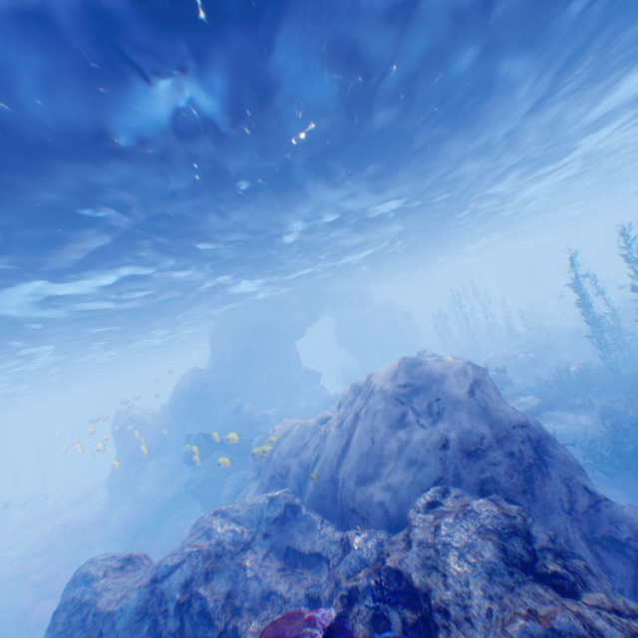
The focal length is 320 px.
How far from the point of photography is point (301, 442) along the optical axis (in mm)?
10742

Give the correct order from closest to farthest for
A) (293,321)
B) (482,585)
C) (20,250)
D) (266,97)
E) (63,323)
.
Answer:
(482,585) < (266,97) < (20,250) < (63,323) < (293,321)

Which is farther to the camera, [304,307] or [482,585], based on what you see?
[304,307]

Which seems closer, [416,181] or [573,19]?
[573,19]

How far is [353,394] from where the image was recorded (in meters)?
9.73

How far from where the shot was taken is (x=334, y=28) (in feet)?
21.2

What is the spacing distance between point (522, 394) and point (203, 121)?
16889 mm

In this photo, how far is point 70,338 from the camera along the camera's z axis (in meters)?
22.1

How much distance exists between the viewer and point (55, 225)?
9.68 metres

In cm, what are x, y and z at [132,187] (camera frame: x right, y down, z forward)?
(-536, -376, 915)

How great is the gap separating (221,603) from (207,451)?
13.9m

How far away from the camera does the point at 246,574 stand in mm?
6281

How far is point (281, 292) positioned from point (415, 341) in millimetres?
21087

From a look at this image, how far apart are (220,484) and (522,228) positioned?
144 feet

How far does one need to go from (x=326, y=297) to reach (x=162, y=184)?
25798mm

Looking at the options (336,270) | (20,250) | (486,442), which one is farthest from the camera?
(336,270)

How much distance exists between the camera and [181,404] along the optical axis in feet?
84.8

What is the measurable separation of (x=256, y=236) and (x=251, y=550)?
1254 centimetres

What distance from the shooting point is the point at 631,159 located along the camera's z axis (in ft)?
79.6

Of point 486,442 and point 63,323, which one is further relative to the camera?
point 63,323

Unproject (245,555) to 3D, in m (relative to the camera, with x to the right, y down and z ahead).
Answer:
(-1.53, 4.94, 6.66)

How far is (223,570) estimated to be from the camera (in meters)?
6.27

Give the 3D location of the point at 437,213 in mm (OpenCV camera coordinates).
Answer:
(8008, -7129, 21625)
